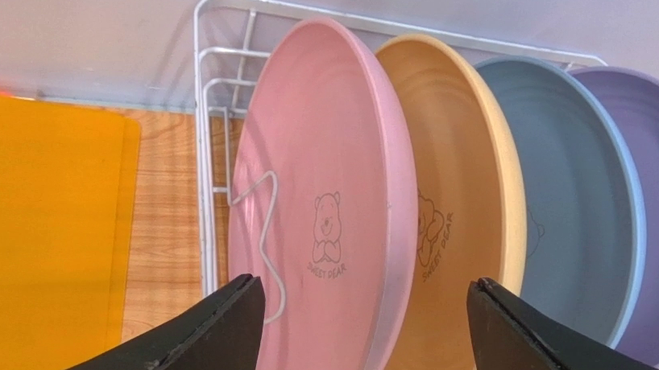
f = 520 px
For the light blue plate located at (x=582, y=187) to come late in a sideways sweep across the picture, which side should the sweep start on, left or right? left
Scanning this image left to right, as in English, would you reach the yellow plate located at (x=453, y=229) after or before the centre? after
